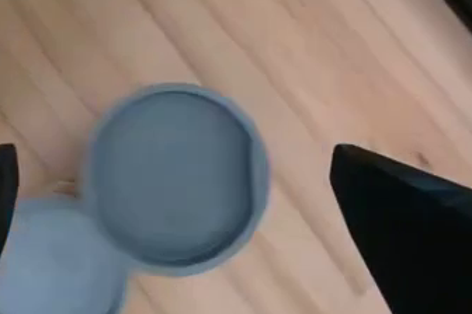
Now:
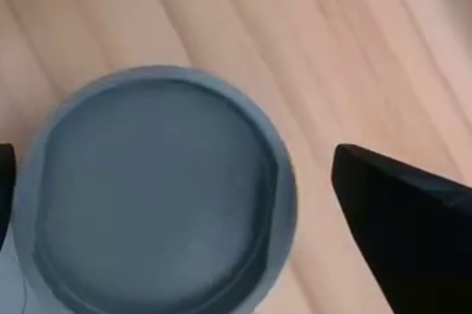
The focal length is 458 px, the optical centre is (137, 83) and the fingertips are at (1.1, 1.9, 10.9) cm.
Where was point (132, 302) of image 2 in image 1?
[164, 249]
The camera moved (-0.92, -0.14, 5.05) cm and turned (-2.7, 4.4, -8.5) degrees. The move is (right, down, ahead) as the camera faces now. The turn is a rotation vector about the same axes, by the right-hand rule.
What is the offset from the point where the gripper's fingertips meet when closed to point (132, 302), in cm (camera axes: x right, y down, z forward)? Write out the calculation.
Match in image 1: (164, 249)
Lens distortion: small
Without the rotation = (164, 249) rotated by (2.7, -4.4, 8.5) degrees = (106, 225)
Shift in y = 225 - 302 = -77 px
Pixels from centre = 225 - 83 = 142 px
Depth = (focal length × move down - pixels from centre × move ahead) / shift = (458 × (-0.14) - 142 × 5.05) / (-77) = (-64.12 - 717.1) / (-77) = -781.22 / (-77) = 10.1 cm
Right of the camera = (x - centre x) × depth / focal length = (132 - 137) × 10.1 / 458 = -0.1 cm
Down from the camera = (y - centre y) × depth / focal length = (302 - 83) × 10.1 / 458 = 4.8 cm
Offset = (right, down, depth) - fingertips = (-0.1, 4.8, 10.1) - (1.1, 1.9, 10.9) = (-1.2, 2.9, -0.8) cm
If I closed now, would that point be between the fingertips? no
